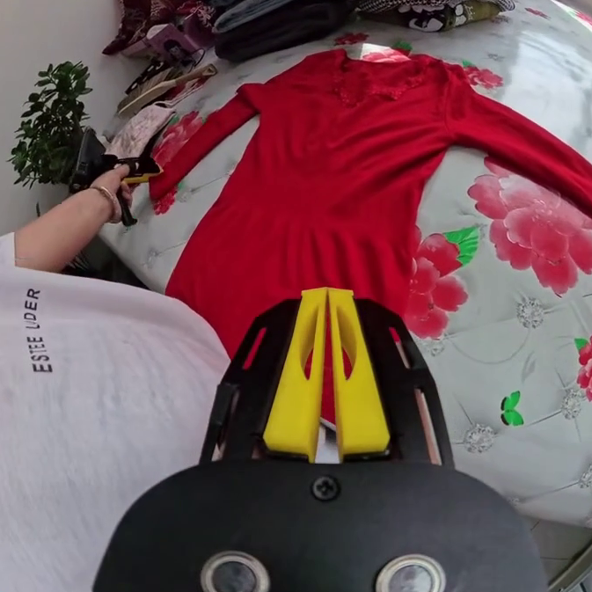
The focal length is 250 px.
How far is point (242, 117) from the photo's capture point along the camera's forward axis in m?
0.454

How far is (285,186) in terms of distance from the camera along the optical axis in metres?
0.368

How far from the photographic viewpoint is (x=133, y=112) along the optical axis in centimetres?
75.6

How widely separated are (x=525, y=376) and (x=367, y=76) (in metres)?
0.558

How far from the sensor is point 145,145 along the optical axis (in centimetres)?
59.2

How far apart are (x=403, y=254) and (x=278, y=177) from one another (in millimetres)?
237

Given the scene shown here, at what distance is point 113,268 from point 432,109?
4.840 ft

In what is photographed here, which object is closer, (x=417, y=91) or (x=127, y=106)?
(x=417, y=91)

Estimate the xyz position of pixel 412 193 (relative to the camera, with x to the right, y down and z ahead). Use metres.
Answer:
(0.152, -0.137, 0.286)

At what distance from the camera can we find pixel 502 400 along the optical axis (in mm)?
199

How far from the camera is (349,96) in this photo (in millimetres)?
356

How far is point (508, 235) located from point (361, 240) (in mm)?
194

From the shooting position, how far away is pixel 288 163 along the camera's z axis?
376 millimetres

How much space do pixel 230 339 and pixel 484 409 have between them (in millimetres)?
343

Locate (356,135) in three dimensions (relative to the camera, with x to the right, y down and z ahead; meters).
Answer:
(0.092, -0.251, 0.331)

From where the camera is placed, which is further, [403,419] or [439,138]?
[439,138]

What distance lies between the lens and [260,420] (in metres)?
0.065

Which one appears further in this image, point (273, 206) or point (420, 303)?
point (273, 206)

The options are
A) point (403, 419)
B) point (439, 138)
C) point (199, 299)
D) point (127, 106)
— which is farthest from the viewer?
point (127, 106)

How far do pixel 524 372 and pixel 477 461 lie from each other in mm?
116

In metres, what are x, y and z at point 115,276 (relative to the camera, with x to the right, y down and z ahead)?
(-0.952, -0.099, 1.105)

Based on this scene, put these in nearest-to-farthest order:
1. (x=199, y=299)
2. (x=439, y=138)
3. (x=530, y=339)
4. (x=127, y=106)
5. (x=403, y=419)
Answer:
(x=403, y=419), (x=530, y=339), (x=439, y=138), (x=199, y=299), (x=127, y=106)

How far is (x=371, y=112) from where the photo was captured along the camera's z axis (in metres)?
0.331
